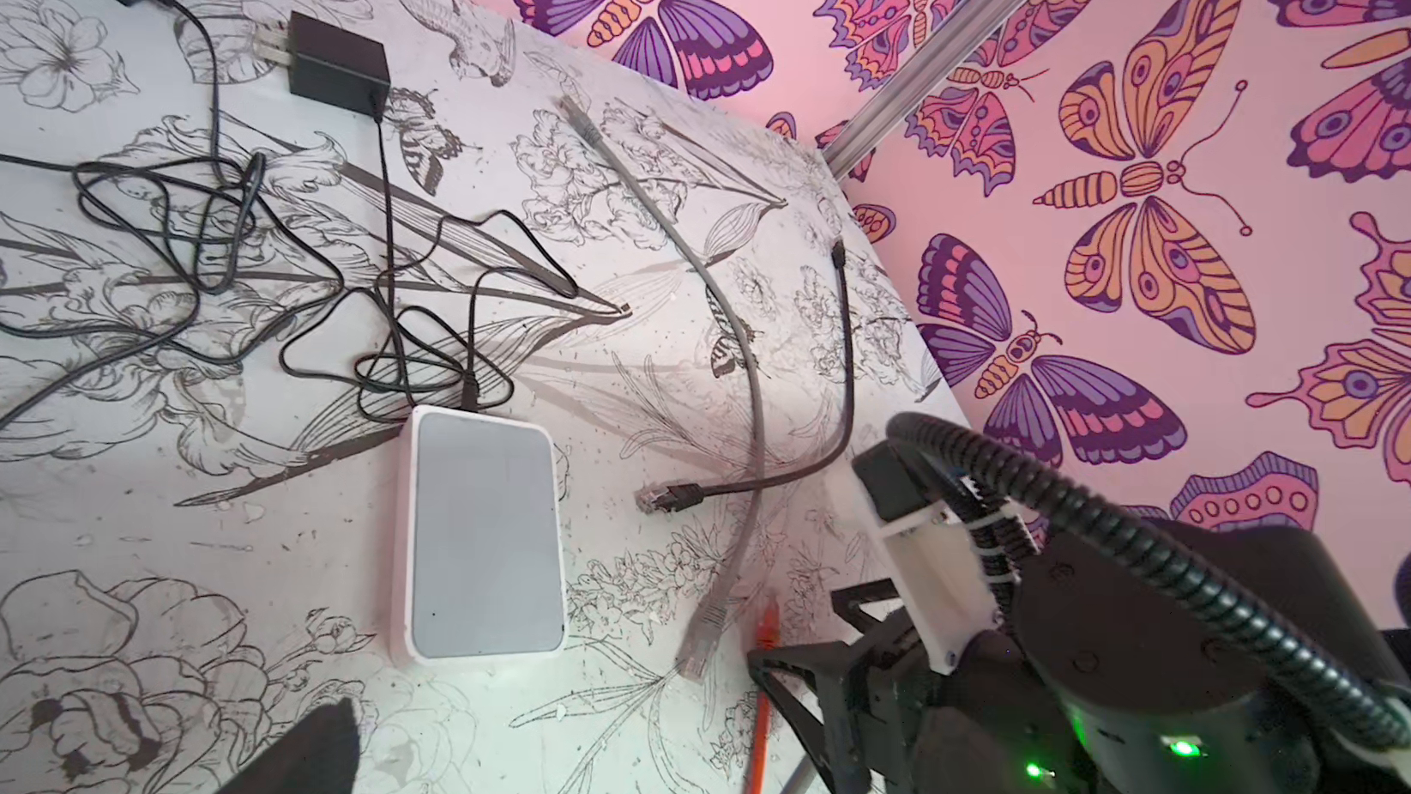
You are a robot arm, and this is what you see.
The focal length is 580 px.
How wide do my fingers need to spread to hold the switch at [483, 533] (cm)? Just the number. 7.1
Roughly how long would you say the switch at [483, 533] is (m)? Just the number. 0.102
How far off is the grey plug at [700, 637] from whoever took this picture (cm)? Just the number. 31.5
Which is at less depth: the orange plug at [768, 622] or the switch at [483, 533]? switch
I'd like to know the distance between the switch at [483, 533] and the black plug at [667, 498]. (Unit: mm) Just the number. 120
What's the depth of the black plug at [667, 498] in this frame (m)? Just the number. 0.335
